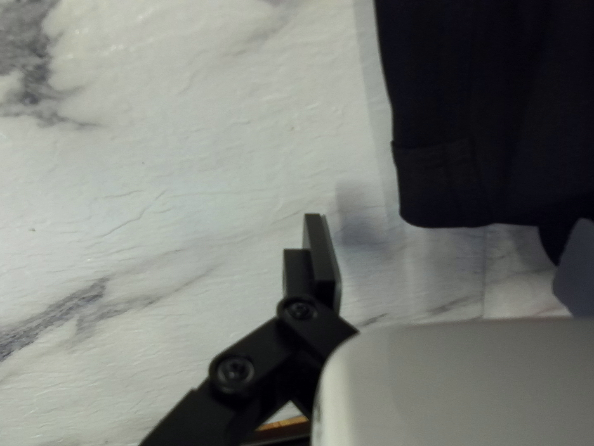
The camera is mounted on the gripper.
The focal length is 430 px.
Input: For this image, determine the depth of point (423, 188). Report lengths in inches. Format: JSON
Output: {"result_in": 6.2}
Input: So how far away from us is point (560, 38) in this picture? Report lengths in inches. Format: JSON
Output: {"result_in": 5.3}
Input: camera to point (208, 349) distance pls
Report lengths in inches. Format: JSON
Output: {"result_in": 9.0}
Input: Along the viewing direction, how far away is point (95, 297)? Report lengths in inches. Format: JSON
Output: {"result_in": 7.7}
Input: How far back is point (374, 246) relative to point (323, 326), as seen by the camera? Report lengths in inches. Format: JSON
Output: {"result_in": 3.7}
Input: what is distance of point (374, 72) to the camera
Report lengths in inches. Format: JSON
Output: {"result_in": 5.8}
